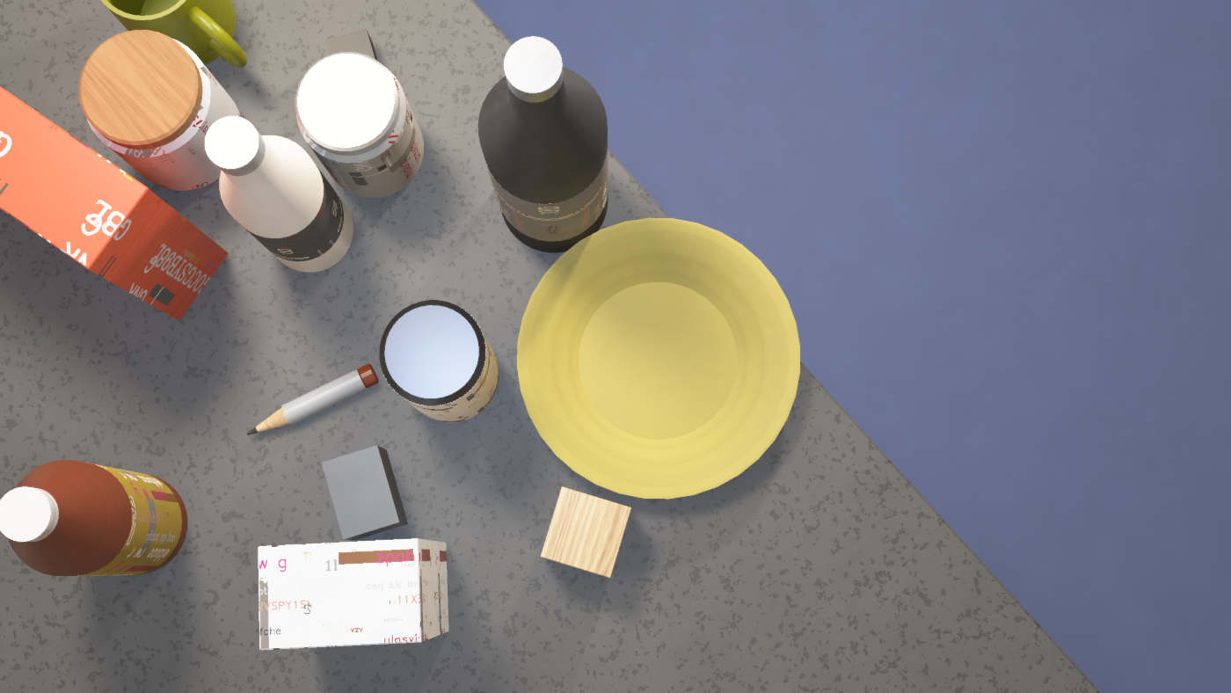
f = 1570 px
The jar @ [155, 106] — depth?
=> 994 mm
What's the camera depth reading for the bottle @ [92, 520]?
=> 907 mm
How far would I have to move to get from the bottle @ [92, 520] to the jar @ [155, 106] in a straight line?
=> 267 mm
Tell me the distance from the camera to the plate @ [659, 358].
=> 1085 mm
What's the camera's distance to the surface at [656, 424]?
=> 1079 mm
